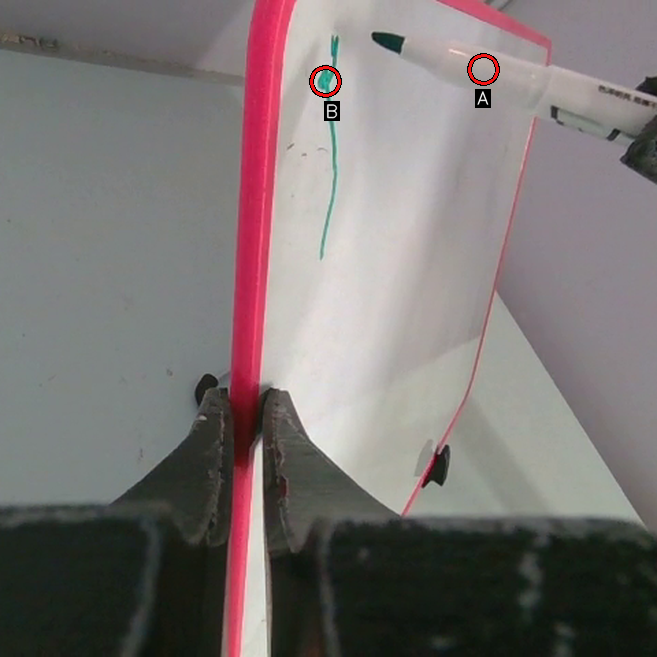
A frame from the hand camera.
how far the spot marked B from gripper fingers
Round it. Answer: about 0.08 m
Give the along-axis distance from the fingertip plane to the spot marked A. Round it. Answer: about 0.04 m
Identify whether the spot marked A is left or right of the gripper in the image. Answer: right
